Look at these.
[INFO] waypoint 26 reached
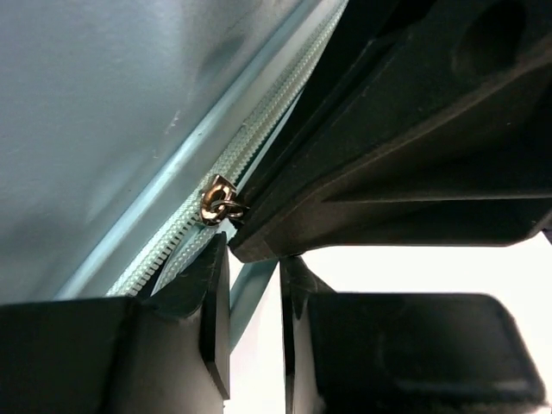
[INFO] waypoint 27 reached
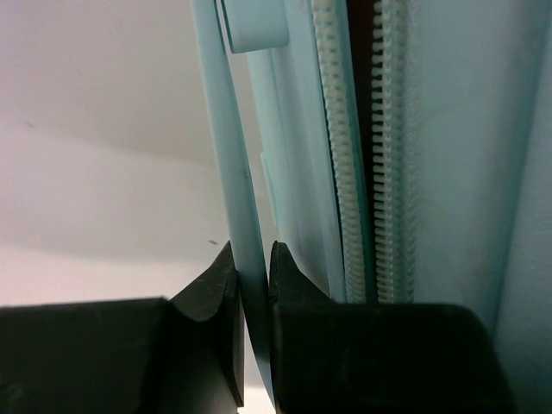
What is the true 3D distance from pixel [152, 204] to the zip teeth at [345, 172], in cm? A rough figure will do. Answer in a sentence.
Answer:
The vector from pixel [152, 204] to the zip teeth at [345, 172] has a length of 10 centimeters.
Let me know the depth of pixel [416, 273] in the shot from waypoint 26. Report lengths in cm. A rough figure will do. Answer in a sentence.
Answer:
By my estimate, pixel [416, 273] in the shot from waypoint 26 is 24 centimeters from the camera.
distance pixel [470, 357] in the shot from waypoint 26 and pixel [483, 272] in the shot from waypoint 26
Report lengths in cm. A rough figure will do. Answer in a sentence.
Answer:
The distance of pixel [470, 357] in the shot from waypoint 26 from pixel [483, 272] in the shot from waypoint 26 is about 26 centimeters.
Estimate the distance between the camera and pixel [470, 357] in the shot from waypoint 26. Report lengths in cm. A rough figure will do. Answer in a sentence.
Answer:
The estimated depth of pixel [470, 357] in the shot from waypoint 26 from the camera is 3 centimeters.
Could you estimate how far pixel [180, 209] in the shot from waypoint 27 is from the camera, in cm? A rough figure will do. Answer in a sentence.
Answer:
The image puts pixel [180, 209] in the shot from waypoint 27 at a depth of 19 centimeters.
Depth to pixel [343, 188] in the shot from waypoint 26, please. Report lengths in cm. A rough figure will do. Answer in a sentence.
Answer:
The distance from the camera to pixel [343, 188] in the shot from waypoint 26 is 8 centimeters.
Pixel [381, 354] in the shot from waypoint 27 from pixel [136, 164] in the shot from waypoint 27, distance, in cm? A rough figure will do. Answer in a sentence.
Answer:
The distance of pixel [381, 354] in the shot from waypoint 27 from pixel [136, 164] in the shot from waypoint 27 is about 17 centimeters.
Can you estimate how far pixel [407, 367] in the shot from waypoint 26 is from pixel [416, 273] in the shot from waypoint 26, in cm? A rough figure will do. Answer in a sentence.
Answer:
The Euclidean distance from pixel [416, 273] in the shot from waypoint 26 to pixel [407, 367] in the shot from waypoint 26 measures 23 centimeters.
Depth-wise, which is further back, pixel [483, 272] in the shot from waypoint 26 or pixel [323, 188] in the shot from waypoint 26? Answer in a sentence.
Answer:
In terms of distance to the camera, between pixel [483, 272] in the shot from waypoint 26 and pixel [323, 188] in the shot from waypoint 26 the larger belongs to pixel [483, 272] in the shot from waypoint 26.
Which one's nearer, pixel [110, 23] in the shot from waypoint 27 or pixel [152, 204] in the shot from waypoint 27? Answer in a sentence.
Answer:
Between pixel [152, 204] in the shot from waypoint 27 and pixel [110, 23] in the shot from waypoint 27, the nearer to the camera turns out to be pixel [110, 23] in the shot from waypoint 27.
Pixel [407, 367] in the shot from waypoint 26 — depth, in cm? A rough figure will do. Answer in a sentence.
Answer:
The depth of pixel [407, 367] in the shot from waypoint 26 is 3 centimeters.
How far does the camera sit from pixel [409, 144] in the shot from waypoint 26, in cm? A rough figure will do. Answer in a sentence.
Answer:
Seen from the camera, pixel [409, 144] in the shot from waypoint 26 lies at a depth of 7 centimeters.
